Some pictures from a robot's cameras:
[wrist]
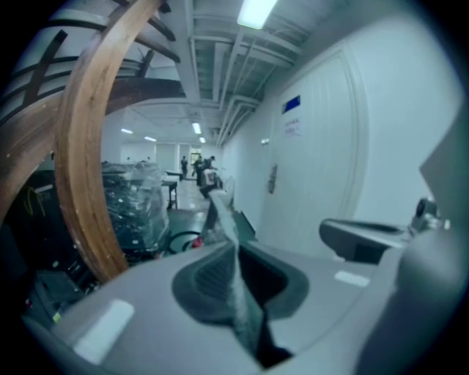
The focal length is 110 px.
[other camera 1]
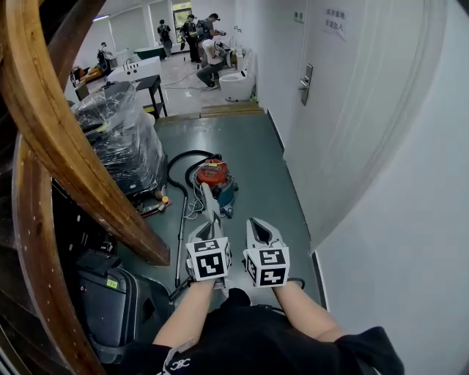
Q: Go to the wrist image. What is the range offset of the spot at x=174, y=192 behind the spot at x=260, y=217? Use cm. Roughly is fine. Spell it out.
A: One hundred ten centimetres.
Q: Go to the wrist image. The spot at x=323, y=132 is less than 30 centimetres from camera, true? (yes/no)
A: No.
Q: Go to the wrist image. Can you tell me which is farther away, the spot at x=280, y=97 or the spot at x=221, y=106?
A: The spot at x=221, y=106.
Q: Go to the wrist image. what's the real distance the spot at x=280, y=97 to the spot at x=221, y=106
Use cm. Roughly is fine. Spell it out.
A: One hundred thirty-four centimetres.
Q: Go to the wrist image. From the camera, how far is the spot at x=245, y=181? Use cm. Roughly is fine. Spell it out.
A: Two hundred thirty-seven centimetres.
